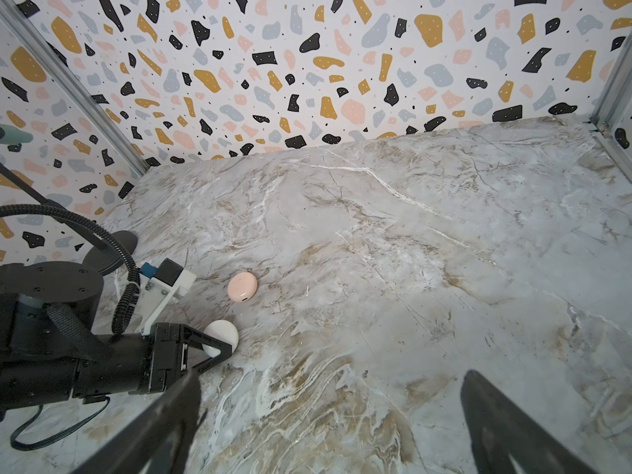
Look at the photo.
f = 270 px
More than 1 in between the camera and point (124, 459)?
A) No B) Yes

B) Yes

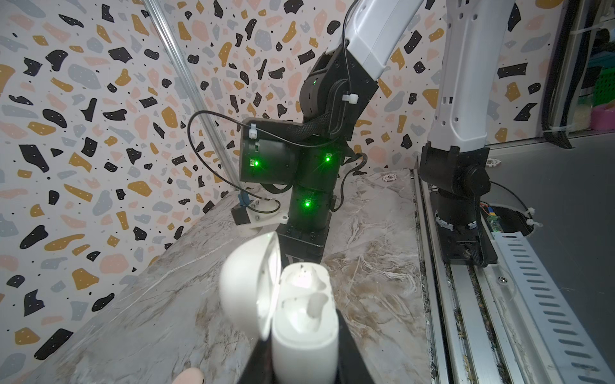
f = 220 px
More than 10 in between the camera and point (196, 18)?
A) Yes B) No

A) Yes

